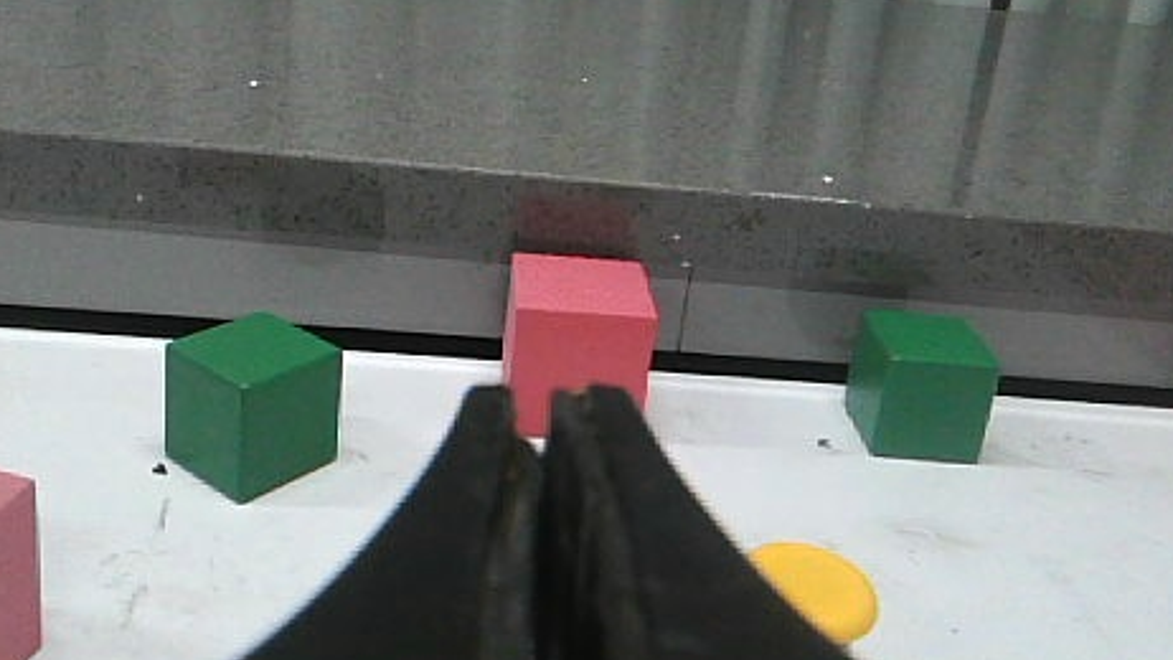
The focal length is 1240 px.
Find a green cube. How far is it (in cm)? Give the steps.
Position in the image: (250, 387)
Endpoints: (253, 313), (253, 496)
Size in pixels = 496 - 313 = 183 px
Real size ~ 7.2 cm
Distance = focal length * real size / size in pixels = 1240 * 7.2 / 183 = 48.8 cm
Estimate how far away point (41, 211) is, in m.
0.558
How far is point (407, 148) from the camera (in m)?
0.577
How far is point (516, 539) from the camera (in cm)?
9.6
